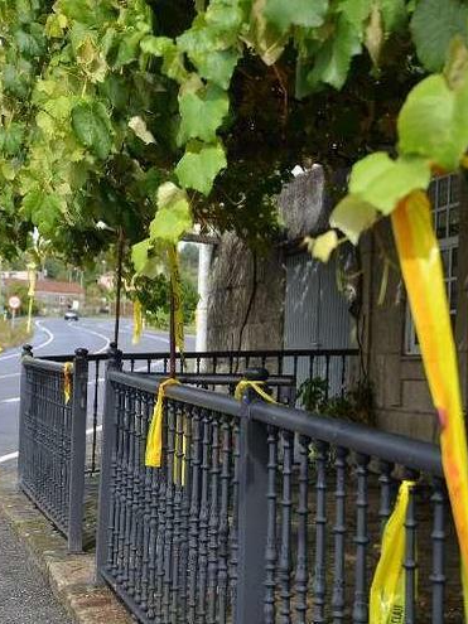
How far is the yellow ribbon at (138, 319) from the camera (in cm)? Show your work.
Edges: (137, 299), (136, 344)
Physical size ≈ 34.5 cm
Size in pixels = sqrt((137 - 136)^2 + (344 - 299)^2) = 45 px
Focal length ≈ 990 px
Distance = focal length * physical size / size in pixels = 990 * 34.5 / 45 = 759.0 cm
